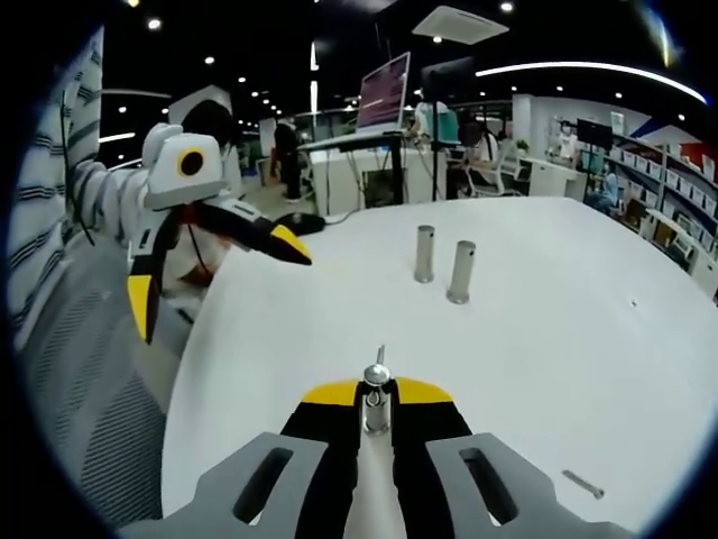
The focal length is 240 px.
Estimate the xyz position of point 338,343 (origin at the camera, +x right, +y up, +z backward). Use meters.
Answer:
(-0.029, -0.062, -0.208)

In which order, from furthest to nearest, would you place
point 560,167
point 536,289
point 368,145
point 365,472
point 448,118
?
point 560,167, point 448,118, point 368,145, point 536,289, point 365,472

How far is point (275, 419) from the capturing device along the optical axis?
0.469 ft

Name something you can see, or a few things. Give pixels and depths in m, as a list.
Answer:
- thin cotter pin (378, 374): 0.117 m

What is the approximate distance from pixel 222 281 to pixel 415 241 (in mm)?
308

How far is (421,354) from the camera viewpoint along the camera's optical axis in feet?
0.629

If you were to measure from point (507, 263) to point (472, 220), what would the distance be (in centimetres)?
16.8

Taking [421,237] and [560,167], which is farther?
[560,167]

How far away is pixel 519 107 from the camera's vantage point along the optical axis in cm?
361.7

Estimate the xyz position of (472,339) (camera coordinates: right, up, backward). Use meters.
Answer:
(0.094, -0.060, -0.198)

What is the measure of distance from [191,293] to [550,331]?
0.836m

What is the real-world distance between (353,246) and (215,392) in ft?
0.924

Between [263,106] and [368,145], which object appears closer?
[368,145]

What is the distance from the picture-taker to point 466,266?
22.2 centimetres

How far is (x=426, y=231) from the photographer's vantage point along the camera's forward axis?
0.248m

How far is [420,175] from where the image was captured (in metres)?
1.889

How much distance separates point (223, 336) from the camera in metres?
0.215

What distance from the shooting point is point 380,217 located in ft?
1.565
